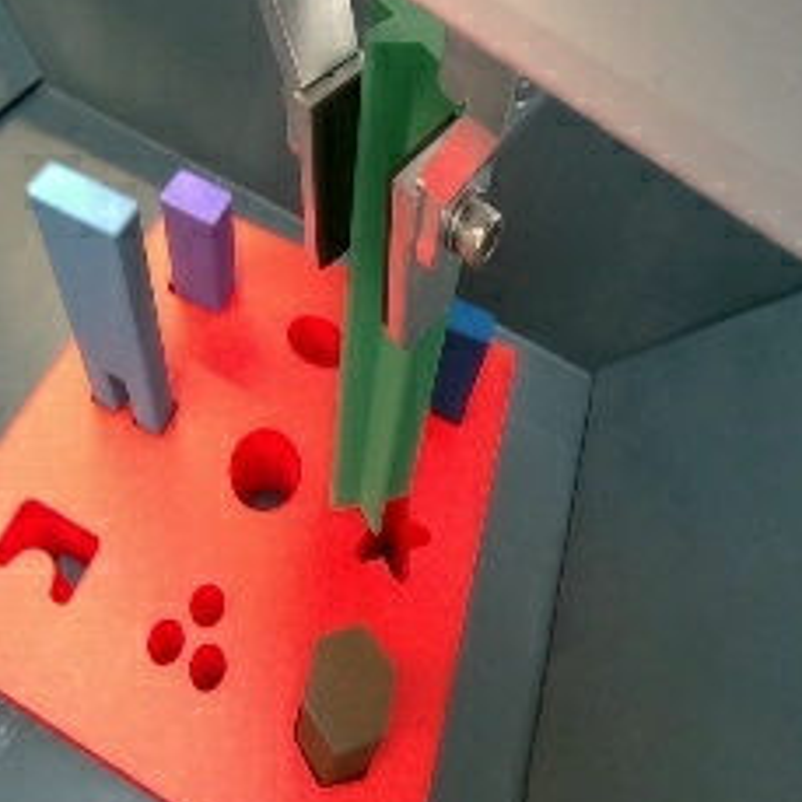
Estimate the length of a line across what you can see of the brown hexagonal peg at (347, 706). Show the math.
True span ≈ 2.7 cm
Opposite edges: (306, 698), (385, 714)
Span in pixels = √((385 - 306)² + (714 - 698)²) = 81 px
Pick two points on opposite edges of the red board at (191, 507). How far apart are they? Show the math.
True span ≈ 22.7 cm
Opposite edges: (14, 422), (456, 636)
Span in pixels = √((456 - 14)² + (636 - 422)²) = 491 px
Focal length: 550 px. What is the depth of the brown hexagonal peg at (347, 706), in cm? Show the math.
Distance from the camera = focal length · true span / span in pixels = 550 · 2.7 / 81 = 18.3 cm
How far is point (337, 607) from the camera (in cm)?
24.7
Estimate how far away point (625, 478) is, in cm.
32.4
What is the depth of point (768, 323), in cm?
31.3
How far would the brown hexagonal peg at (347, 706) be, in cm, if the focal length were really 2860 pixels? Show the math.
Distance from the camera = focal length · true span / span in pixels = 2860 · 2.7 / 81 = 95.3 cm
